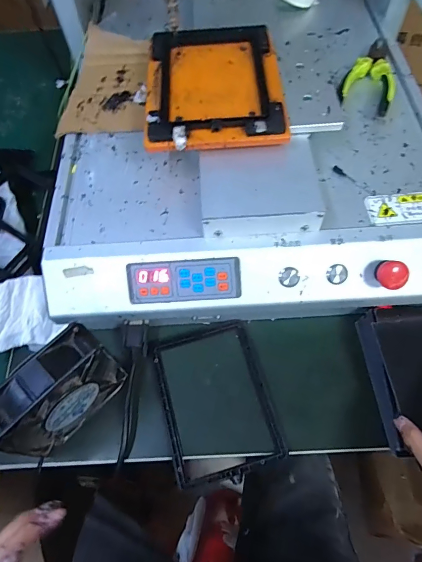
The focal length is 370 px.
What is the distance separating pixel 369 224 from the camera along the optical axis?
0.388m

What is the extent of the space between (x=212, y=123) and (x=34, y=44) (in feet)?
1.779

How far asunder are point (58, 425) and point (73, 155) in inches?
12.20

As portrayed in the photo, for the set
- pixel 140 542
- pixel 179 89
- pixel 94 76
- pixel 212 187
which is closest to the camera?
pixel 212 187

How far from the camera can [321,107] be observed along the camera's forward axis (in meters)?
0.416

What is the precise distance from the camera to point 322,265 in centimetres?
38.5

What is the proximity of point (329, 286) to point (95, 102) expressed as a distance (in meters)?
0.376

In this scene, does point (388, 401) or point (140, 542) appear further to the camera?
point (140, 542)

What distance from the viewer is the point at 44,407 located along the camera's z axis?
33.9 centimetres

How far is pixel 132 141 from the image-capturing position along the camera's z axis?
0.461 metres

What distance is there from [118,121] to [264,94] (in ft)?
0.625

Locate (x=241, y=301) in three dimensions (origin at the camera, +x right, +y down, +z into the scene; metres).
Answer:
(0.032, 0.021, 0.391)

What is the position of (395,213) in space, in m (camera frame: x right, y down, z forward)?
(0.194, -0.071, 0.392)

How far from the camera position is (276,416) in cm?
41.0

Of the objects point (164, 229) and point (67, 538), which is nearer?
point (164, 229)

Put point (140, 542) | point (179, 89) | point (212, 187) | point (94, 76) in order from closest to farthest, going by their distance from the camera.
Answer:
point (212, 187) < point (179, 89) < point (94, 76) < point (140, 542)

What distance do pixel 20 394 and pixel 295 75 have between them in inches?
17.66

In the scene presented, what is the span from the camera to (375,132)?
0.450 metres

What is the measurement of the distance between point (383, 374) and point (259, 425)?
0.146m

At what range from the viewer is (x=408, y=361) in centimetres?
39.9

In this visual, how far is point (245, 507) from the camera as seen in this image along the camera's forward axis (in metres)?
0.568

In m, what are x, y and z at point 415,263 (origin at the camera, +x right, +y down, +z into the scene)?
(0.208, -0.018, 0.378)

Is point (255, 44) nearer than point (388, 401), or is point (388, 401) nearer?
point (388, 401)
